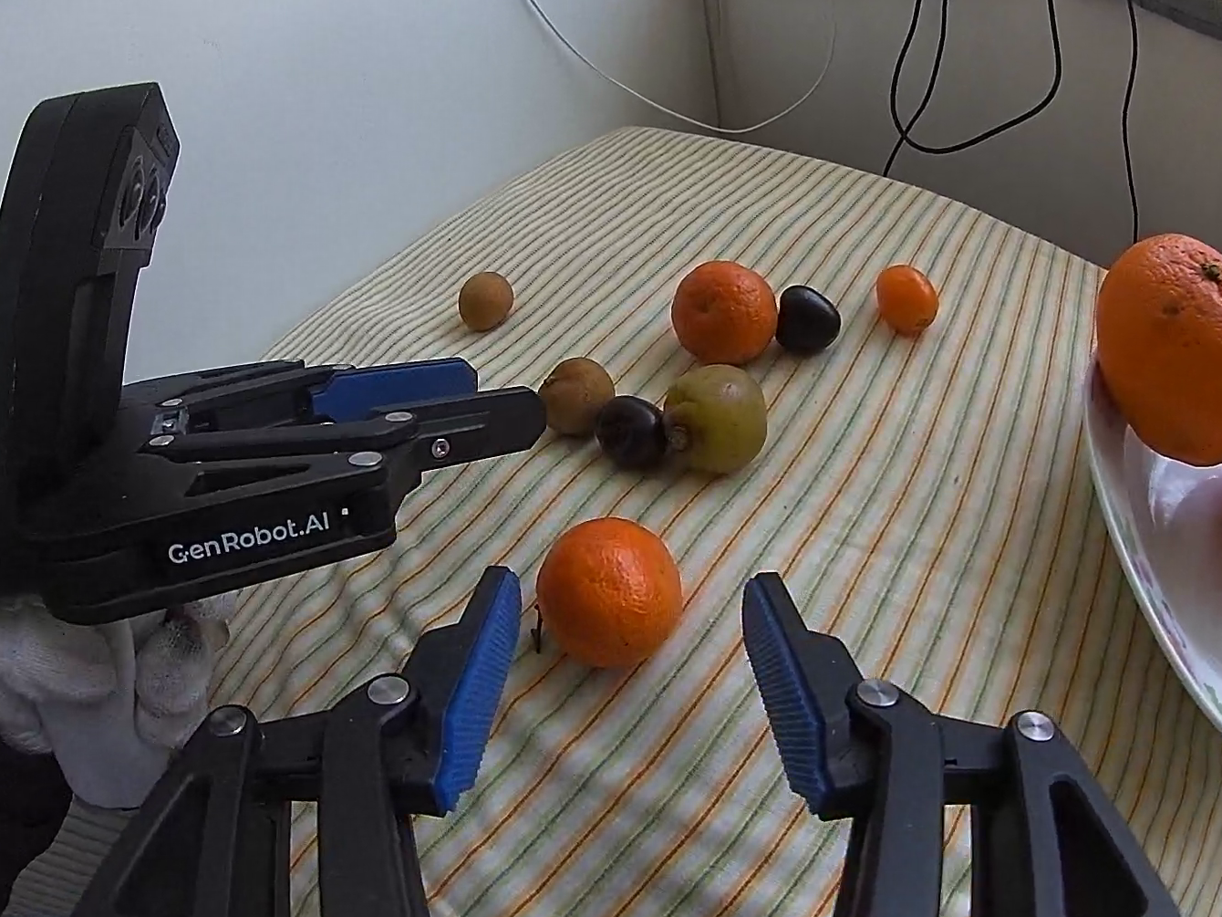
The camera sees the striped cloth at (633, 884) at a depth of 10.2 cm.
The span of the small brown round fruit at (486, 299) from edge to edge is 2.6 cm.
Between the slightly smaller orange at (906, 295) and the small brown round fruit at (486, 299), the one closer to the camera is the slightly smaller orange.
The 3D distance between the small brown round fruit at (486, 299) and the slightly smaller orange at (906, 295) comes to 17.9 cm.
